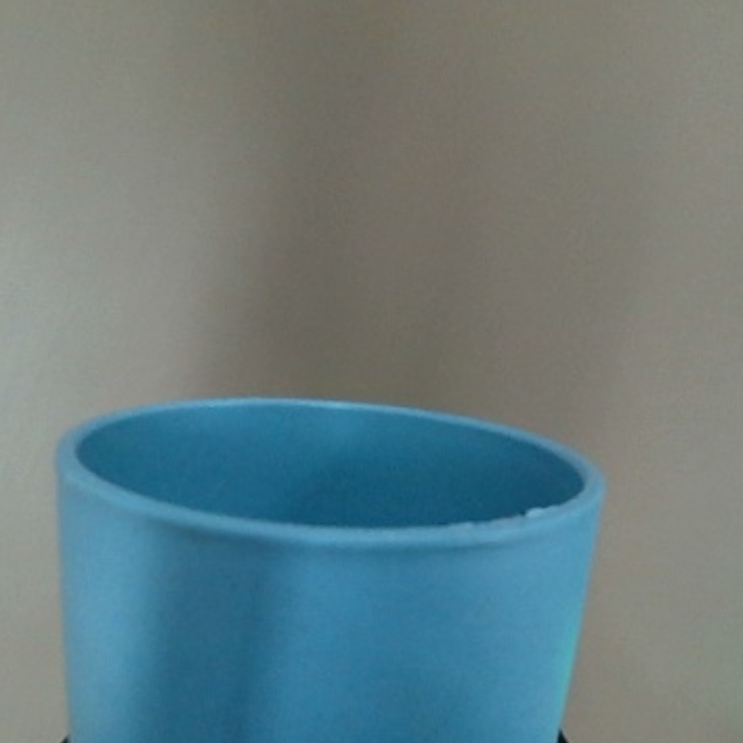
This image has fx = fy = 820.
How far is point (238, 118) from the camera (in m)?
0.459
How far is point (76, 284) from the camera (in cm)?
44.0
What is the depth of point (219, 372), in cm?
46.5
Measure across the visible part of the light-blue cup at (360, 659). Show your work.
True size ≈ 9.5 cm
Edge pixels: (68, 659), (571, 659)
Size in the image = 571 − 68 = 503 px
